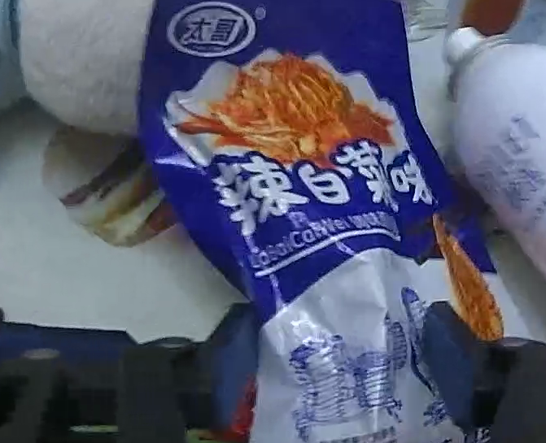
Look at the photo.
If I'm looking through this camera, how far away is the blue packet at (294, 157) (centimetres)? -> 15.9
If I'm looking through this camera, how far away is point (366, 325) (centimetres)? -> 13.0
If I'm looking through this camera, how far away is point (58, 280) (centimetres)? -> 22.7
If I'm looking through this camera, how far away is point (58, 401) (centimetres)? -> 8.0
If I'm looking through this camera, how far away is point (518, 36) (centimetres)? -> 24.3
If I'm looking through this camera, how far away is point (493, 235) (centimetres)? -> 20.5
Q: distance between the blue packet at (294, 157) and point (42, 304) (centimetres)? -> 12.5
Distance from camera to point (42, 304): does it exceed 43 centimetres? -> No
